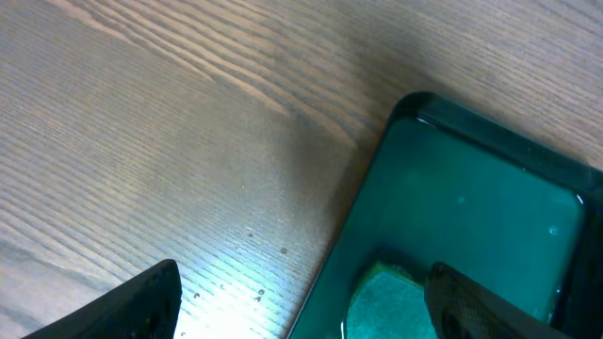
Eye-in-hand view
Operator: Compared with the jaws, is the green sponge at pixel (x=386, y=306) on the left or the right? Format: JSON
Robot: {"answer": "right"}
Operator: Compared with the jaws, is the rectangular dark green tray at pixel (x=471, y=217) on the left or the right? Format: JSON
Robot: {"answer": "right"}
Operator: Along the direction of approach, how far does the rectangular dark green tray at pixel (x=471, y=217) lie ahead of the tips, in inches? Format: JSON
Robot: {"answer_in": 5.4}
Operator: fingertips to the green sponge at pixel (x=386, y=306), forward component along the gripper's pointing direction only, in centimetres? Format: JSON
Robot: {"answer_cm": 7.8}
